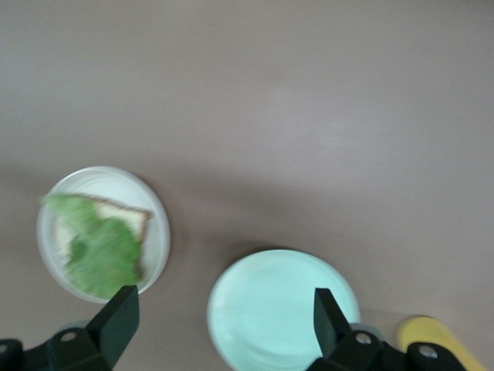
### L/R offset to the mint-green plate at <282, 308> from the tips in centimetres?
right 6.0 cm

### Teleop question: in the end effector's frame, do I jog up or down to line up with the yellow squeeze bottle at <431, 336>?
down

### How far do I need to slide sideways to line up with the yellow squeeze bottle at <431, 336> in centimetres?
right 23.8 cm

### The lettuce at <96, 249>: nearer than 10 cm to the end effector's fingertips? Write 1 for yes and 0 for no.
0

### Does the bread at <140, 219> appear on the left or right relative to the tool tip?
left

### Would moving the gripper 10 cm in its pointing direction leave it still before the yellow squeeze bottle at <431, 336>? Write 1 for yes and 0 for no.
1

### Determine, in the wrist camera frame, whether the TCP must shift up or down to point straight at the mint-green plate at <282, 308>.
down

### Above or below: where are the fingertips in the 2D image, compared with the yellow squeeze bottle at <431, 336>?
above

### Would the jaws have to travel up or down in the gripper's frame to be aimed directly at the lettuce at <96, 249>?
down

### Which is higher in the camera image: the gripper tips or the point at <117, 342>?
the gripper tips

